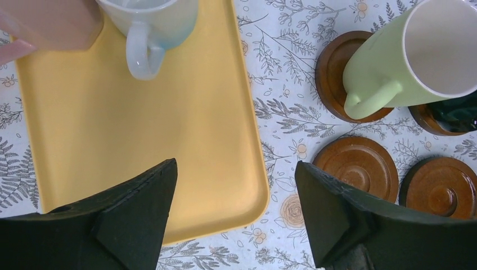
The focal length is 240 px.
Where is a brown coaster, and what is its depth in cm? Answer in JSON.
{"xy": [353, 158], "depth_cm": 28.0}
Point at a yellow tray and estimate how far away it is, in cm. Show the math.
Location: (113, 123)
Edge pixels: (32, 149), (252, 108)
Size in pixels = sqrt((252 - 32)^2 + (149 - 108)^2) = 224 px
Real size ≈ 22.2 cm
Depth = focal length * real size / size in pixels = 240 * 22.2 / 224 = 23.8 cm
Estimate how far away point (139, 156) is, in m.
0.254
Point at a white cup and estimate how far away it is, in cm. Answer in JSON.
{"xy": [156, 22], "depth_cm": 19.1}
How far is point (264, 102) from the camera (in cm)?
27.6
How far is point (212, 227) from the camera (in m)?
0.259
